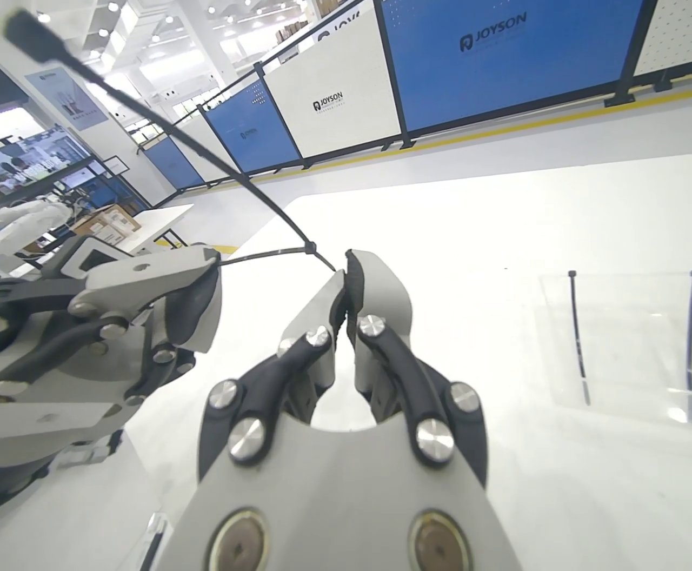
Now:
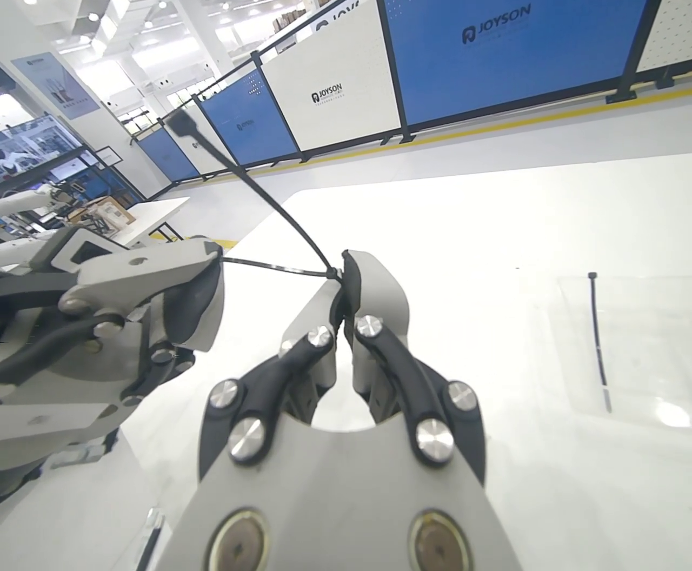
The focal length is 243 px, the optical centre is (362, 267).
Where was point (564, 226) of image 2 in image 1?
[551, 228]
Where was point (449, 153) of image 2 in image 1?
[449, 158]
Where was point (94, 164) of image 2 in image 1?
[101, 173]
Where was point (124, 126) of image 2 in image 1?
[131, 136]
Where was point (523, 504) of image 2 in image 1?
[503, 492]
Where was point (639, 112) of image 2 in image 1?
[637, 115]
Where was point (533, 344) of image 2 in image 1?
[518, 340]
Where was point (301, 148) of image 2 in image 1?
[303, 155]
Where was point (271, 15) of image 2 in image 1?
[274, 27]
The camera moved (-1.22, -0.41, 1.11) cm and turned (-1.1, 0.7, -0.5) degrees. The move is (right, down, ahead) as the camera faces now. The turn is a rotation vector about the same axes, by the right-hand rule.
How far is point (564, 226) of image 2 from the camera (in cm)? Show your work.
In image 1: (551, 228)
Lens distortion: small
Corrected for the turn = (551, 228) rotated by (1.1, -0.7, 0.5) degrees = (547, 225)
Parallax in x = 547 − 564 = -17 px
Pixels from centre = 547 − 362 = 185 px
Depth = (focal length × move right − pixels from centre × move ahead) ÷ parallax = (243 × (-1.22) − 185 × 1.11) ÷ (-17) = (-296.46 − 205.35) ÷ (-17) = -501.81 ÷ (-17) = 29.5 cm
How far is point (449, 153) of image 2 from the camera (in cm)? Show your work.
In image 1: (449, 158)
Lens distortion: small
Corrected for the turn = (449, 158) rotated by (1.1, -0.7, 0.5) degrees = (447, 154)
Parallax in x = 447 − 449 = -2 px, too small to triangulate
Depth by eye ≈ 168.8 cm
